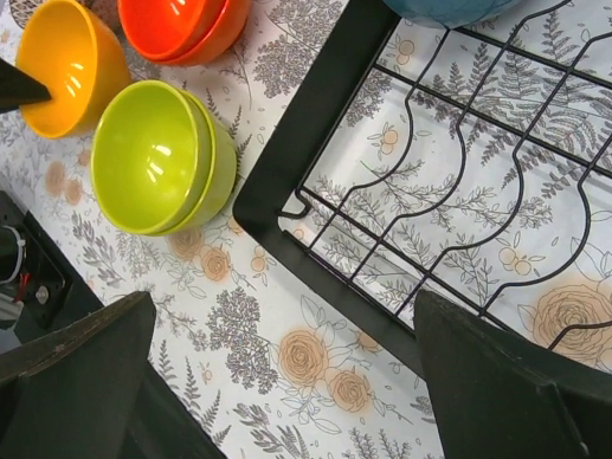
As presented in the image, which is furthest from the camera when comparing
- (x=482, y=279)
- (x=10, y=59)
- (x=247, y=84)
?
(x=10, y=59)

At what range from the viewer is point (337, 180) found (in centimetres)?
32.7

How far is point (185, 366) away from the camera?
383mm

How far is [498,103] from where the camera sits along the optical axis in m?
0.28

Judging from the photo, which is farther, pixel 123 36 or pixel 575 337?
pixel 123 36

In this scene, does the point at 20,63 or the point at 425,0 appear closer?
the point at 425,0

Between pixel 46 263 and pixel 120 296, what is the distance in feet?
0.40

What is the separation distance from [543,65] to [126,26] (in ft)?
0.98

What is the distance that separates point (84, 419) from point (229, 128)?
311 mm

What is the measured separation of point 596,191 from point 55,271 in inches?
19.09

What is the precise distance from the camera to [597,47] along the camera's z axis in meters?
0.26

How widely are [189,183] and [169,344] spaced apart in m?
0.16

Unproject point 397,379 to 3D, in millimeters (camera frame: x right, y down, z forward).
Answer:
(57, 95, 294)

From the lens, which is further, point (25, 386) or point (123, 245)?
point (123, 245)

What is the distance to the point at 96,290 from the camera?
450 mm

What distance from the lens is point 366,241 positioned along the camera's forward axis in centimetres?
31.3

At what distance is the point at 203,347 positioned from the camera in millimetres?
376

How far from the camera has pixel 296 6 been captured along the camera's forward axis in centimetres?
35.8

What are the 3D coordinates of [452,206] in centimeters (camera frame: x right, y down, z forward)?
(8.9, -1.4, 28.6)

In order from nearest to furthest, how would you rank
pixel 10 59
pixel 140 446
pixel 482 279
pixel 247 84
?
1. pixel 482 279
2. pixel 247 84
3. pixel 140 446
4. pixel 10 59

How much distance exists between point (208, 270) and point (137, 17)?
0.21 metres

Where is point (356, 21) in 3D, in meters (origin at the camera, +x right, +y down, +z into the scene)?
(0.028, -0.115, 0.261)

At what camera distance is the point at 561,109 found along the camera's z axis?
0.26 metres
